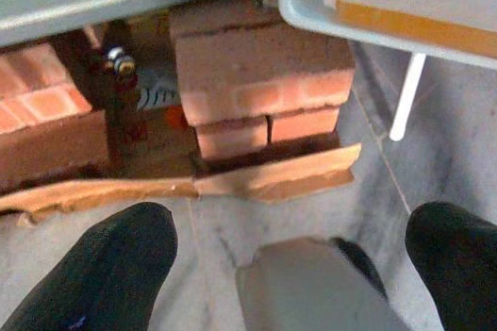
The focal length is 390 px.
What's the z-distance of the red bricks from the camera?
approximately 0.441 metres
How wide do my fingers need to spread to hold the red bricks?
approximately 0.105 metres
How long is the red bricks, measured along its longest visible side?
approximately 0.204 metres
